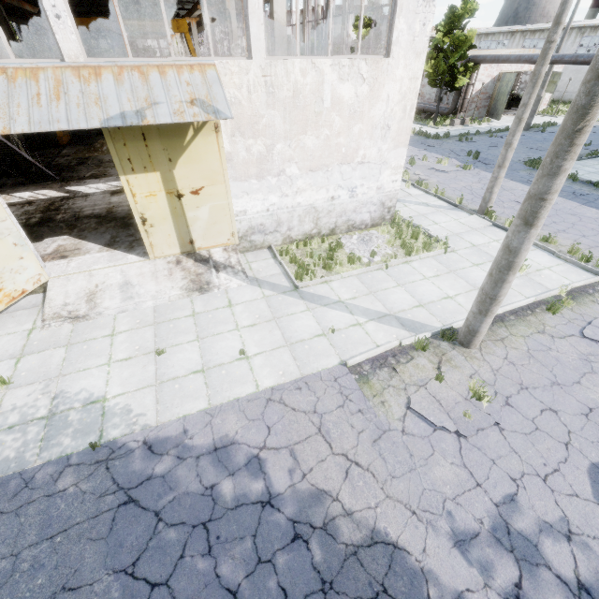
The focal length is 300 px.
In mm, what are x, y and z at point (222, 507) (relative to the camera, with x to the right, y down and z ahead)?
(-1206, 3254, 4680)

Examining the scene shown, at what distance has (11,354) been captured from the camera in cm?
714

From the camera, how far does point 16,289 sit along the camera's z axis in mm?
7980

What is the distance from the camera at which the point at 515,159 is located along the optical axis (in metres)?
19.8

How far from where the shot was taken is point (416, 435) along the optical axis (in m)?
5.54

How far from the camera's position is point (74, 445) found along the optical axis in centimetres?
544

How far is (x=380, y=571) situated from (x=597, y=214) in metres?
16.5

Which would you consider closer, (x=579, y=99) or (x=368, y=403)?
(x=579, y=99)

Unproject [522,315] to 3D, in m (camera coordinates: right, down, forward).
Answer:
(5.99, 0.44, 8.04)

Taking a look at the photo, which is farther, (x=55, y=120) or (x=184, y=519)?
(x=55, y=120)

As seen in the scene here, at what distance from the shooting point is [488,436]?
18.1 feet

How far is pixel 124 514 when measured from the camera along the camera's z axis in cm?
462

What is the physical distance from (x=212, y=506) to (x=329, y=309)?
5171 millimetres

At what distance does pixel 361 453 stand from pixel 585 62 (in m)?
28.1

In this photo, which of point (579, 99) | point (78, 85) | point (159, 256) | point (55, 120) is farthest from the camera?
point (159, 256)

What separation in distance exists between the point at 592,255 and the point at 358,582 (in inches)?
492

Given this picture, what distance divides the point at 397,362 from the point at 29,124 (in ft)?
29.1

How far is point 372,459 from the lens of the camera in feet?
17.1

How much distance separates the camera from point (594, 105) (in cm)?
409

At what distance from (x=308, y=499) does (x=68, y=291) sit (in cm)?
848

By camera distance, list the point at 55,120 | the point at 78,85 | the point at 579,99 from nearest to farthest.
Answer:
the point at 579,99, the point at 55,120, the point at 78,85

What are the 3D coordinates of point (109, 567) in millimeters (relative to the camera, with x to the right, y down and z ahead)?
(-2633, 3707, 4141)
